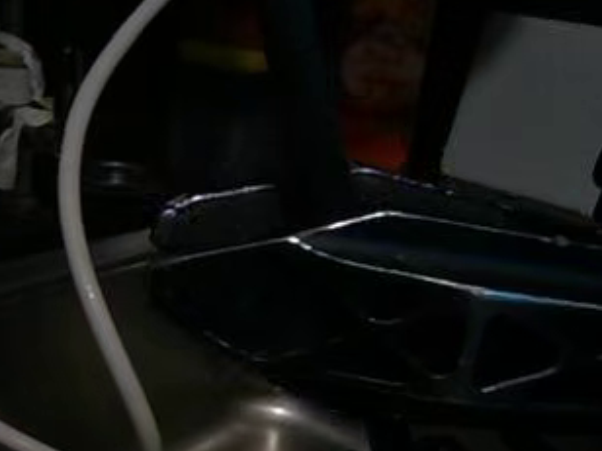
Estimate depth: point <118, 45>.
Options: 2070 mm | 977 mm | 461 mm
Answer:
461 mm
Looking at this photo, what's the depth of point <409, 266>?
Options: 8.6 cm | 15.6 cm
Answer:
8.6 cm
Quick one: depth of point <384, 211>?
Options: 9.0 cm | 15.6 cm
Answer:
9.0 cm
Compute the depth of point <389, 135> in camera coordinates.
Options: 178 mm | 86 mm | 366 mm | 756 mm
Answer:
756 mm
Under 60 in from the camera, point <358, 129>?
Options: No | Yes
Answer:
Yes
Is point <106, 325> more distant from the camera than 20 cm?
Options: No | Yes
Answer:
Yes
